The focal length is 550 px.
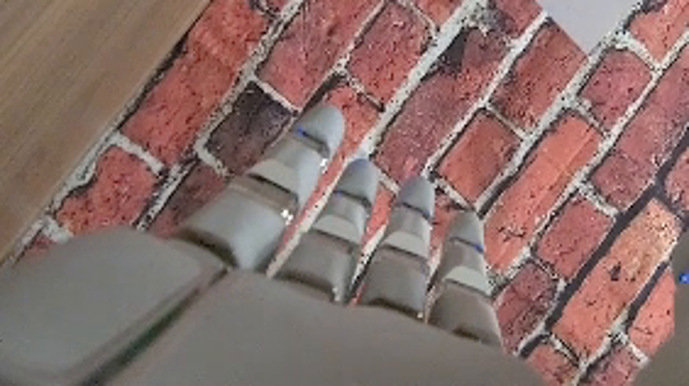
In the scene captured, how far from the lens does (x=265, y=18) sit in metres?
0.567

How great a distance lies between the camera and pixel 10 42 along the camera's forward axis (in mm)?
374

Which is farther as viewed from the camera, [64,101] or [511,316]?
[511,316]

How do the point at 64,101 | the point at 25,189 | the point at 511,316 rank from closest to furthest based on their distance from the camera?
the point at 64,101 < the point at 25,189 < the point at 511,316

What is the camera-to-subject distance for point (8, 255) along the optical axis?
605 mm

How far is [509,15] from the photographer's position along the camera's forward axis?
1.826ft

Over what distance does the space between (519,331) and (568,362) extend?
0.223 feet

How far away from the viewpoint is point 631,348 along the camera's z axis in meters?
0.580

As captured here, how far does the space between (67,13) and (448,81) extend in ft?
1.095

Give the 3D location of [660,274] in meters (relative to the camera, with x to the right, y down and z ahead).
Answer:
(0.361, 0.088, 0.565)

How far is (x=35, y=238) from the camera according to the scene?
0.610 meters

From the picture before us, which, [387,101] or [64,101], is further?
[387,101]

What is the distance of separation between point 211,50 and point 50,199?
197mm

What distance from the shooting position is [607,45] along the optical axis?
54.5cm

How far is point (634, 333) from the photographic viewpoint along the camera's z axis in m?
0.577

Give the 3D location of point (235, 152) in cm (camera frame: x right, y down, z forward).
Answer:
(-10.1, -3.8, 59.0)

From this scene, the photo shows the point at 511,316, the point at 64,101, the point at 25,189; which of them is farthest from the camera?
the point at 511,316

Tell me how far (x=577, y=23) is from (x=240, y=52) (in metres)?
0.406

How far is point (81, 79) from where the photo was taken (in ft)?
1.553

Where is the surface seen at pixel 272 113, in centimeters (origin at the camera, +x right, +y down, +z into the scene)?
(-6.5, -7.4, 57.9)

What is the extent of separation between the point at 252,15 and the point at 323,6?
0.225 ft

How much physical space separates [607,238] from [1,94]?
1.777ft
